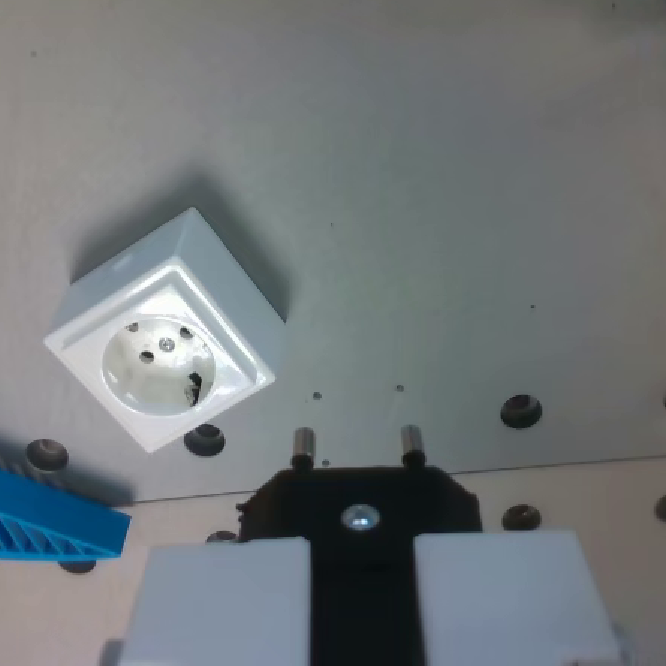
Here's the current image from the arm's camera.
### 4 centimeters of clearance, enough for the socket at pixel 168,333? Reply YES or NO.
NO

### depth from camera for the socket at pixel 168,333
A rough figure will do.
Close to 34 centimeters.

